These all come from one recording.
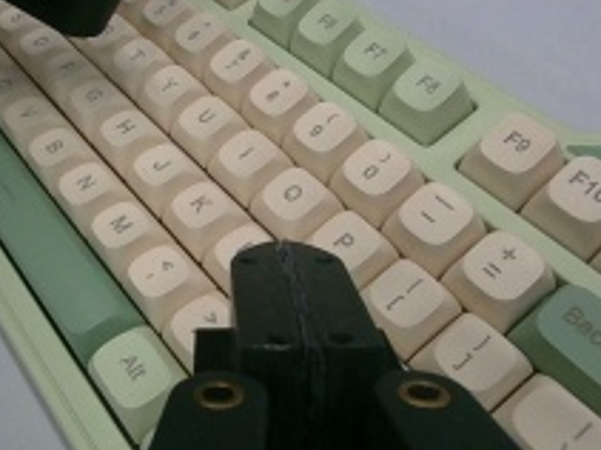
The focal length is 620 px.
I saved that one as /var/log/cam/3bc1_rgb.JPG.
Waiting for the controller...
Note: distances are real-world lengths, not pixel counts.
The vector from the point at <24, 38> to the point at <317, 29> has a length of 99 mm.
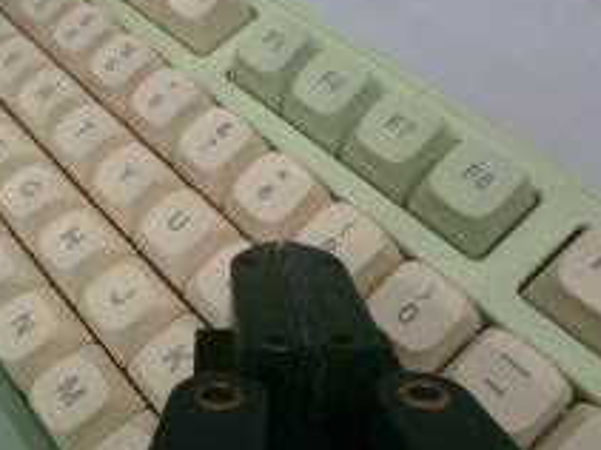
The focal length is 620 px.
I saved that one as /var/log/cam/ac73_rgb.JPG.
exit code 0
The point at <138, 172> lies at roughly 135 mm from the camera.
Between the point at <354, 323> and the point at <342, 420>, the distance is 12 mm.
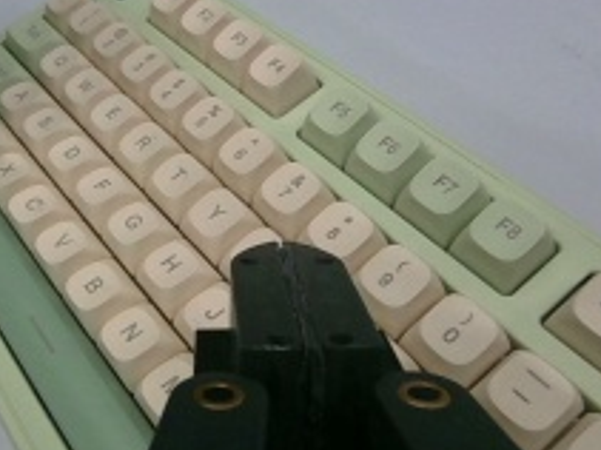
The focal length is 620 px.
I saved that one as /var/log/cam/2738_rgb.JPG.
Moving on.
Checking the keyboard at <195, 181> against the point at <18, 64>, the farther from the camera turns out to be the point at <18, 64>.
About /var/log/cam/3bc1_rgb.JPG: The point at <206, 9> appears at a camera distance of 204 mm.
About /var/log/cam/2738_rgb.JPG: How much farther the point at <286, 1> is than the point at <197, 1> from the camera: 58 mm.
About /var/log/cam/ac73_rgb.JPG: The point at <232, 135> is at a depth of 134 mm.
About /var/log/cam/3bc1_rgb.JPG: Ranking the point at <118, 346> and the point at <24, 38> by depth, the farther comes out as the point at <24, 38>.
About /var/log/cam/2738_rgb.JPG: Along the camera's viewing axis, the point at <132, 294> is 156 mm out.
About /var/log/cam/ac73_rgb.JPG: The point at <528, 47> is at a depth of 189 mm.
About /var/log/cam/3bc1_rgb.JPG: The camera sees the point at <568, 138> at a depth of 162 mm.
